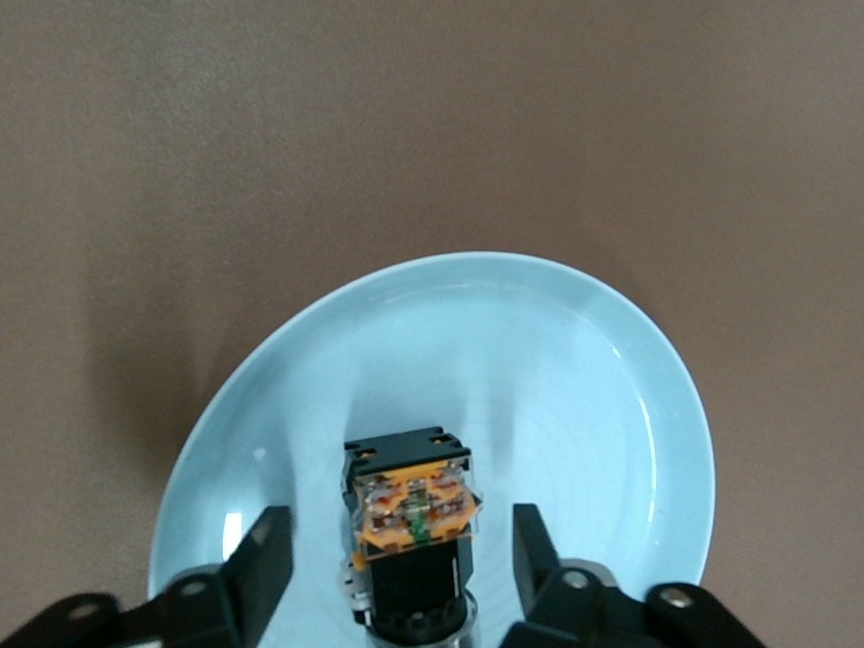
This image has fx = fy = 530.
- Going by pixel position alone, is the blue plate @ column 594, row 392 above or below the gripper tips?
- The blue plate @ column 594, row 392 appears above the gripper tips in the picture.
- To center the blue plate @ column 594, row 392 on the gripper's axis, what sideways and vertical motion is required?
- Go 6.6 cm to the right and 3.8 cm up.
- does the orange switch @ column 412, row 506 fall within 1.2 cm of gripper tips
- No
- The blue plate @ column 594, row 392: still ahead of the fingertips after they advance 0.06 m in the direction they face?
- No
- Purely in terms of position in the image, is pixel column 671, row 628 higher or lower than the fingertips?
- Pixel column 671, row 628 is lower in the image.
